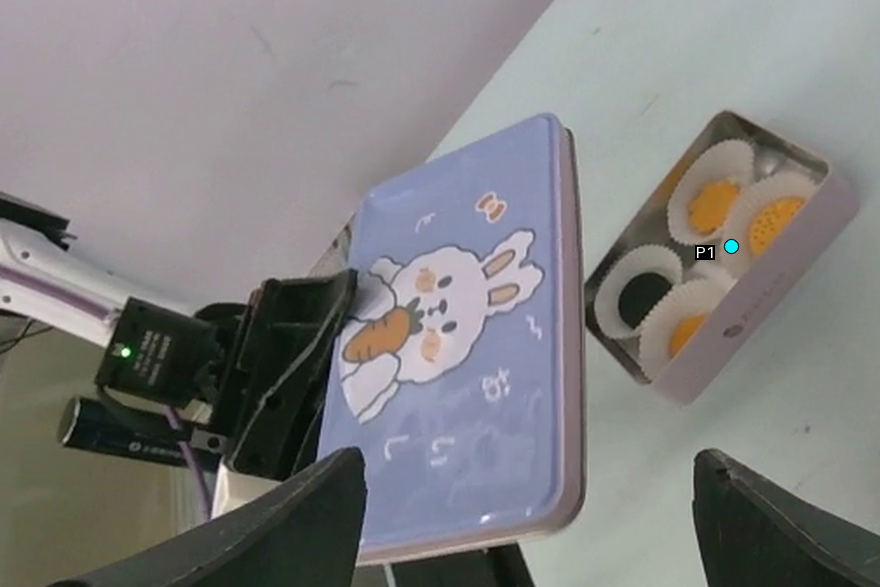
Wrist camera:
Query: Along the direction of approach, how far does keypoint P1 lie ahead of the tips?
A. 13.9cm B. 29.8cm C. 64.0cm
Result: B.
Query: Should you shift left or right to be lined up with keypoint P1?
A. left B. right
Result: B.
